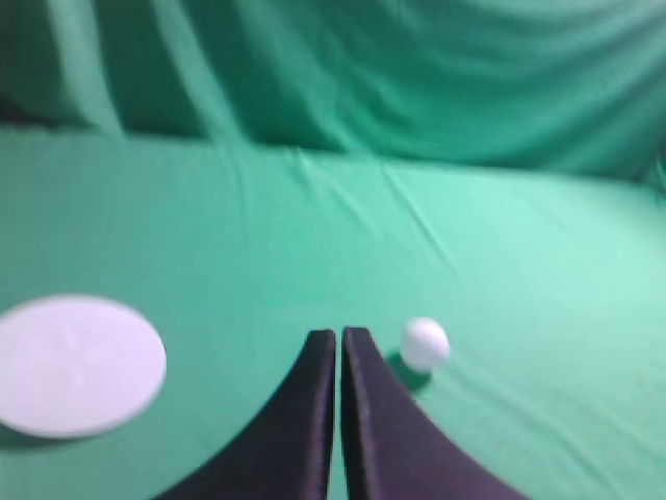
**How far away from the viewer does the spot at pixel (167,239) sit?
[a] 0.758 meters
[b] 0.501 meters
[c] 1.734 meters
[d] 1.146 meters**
[b] 0.501 meters

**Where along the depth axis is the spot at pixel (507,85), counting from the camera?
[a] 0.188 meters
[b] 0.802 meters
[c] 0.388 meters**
[b] 0.802 meters

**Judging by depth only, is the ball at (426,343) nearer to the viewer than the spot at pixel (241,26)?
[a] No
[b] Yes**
[b] Yes

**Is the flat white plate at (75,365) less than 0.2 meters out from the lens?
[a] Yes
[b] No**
[b] No

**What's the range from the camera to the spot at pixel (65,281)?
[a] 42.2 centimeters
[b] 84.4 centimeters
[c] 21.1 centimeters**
[a] 42.2 centimeters

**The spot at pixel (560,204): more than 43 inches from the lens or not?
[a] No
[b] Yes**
[a] No

